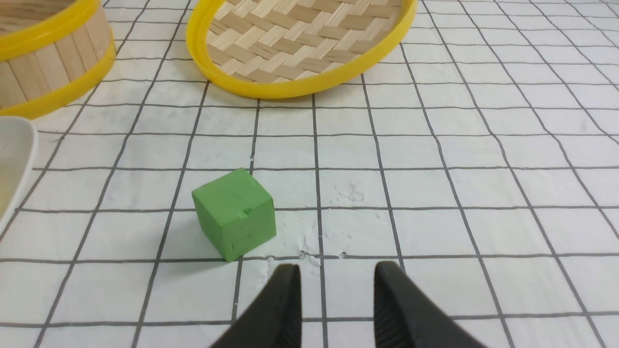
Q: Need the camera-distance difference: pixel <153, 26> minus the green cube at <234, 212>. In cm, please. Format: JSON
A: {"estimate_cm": 24.7}
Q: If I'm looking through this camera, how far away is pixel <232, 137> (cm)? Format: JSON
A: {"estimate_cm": 34.7}
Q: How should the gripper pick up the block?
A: Open the fingers around two opposite sides of the block, close them gently, and lift straight up.
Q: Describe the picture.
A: A green block sits on a white surface with a dark grid, with yellow-rimmed woven baskets and part of a white object behind it and to the left, and two dark gripper fingers at the bottom edge.
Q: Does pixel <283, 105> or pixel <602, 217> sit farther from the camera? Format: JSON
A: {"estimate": "pixel <283, 105>"}
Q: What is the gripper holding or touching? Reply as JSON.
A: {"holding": null, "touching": null}
